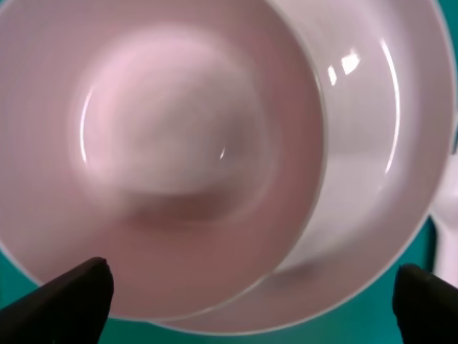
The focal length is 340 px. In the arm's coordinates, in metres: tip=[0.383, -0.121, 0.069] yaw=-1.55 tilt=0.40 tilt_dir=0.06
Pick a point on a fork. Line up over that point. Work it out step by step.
Fork: pixel (456, 199)
Going straight down, the gripper lands at: (253, 228)
Gap right in the image ≈ 0.089 m
Gap up in the image ≈ 0.013 m
Image right, in the arm's axes = (cos(yaw), sin(yaw)) = (cos(-1.55), sin(-1.55)) = (0.021, -1.000)
Image up, in the arm's axes = (-sin(yaw), cos(yaw)) = (1.000, 0.021)
Move = gap right · image right + gap up · image up = 0.089 · (0.021, -1.000) + 0.013 · (1.000, 0.021) = (0.015, -0.089) m
Goal = tip + move = (0.383, -0.121) + (0.015, -0.089) = (0.398, -0.210) m
Length of the move = √(0.015² + (-0.089)²) = 0.090 m
Lined up already (within 0.02 m)? 0.090 ≥ 0.02, so no
